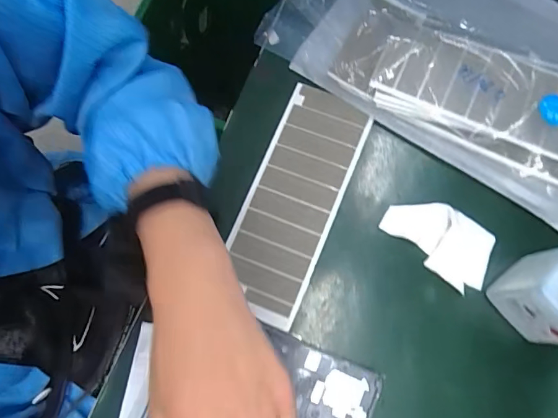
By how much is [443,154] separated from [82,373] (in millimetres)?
438

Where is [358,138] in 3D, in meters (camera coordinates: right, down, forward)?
(0.072, -0.065, 0.407)

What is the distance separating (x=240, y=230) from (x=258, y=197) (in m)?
0.034

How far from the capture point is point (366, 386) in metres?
0.354

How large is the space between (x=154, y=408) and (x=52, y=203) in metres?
0.276

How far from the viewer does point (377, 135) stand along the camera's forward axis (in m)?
0.409

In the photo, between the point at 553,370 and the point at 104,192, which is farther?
the point at 553,370

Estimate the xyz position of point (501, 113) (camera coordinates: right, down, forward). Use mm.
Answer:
(189, -81, 382)

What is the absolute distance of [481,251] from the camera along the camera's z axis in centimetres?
37.7

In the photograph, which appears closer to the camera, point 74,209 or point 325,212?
point 325,212

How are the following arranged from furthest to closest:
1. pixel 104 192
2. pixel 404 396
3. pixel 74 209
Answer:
pixel 74 209
pixel 404 396
pixel 104 192

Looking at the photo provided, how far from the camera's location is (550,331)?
322 mm

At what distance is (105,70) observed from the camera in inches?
12.89

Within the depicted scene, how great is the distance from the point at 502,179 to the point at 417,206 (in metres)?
0.075

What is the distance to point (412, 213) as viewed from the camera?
15.30 inches

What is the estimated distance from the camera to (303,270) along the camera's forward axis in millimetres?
381

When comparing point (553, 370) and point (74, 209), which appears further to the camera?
point (74, 209)

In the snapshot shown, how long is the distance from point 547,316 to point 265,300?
0.207 meters

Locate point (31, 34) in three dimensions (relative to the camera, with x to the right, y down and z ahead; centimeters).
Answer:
(-16.5, -11.6, 29.0)

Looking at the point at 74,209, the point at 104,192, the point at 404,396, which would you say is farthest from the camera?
the point at 74,209

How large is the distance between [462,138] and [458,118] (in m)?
0.017

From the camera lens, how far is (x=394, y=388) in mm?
360

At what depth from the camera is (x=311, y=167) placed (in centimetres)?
40.2
